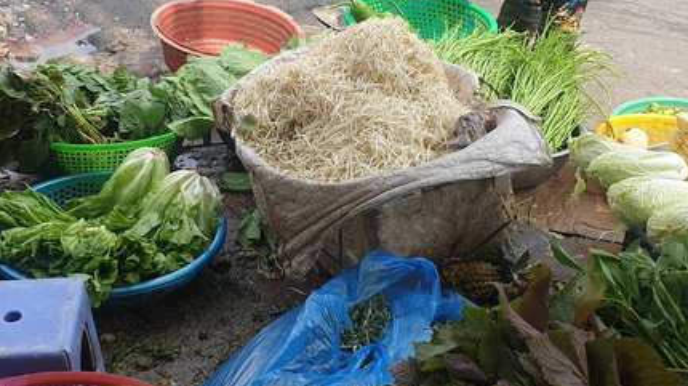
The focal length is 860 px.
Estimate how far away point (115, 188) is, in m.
3.238
